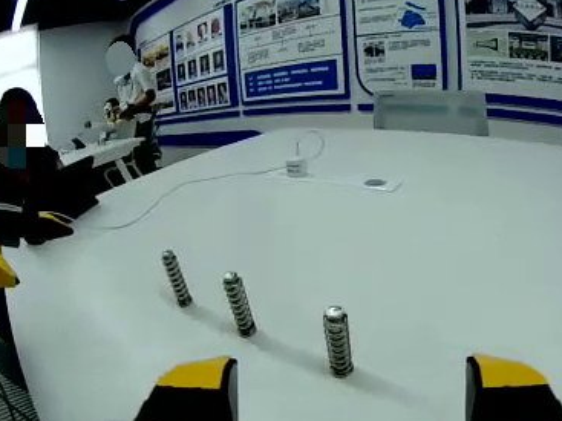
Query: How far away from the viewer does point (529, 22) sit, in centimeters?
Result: 128.4 cm
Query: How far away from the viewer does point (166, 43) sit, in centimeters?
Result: 350.1 cm
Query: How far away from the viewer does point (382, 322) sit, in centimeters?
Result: 24.7 cm
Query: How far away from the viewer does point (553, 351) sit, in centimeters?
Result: 16.0 cm
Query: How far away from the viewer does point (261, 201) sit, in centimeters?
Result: 56.3 cm
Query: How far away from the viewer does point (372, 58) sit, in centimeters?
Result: 208.0 cm
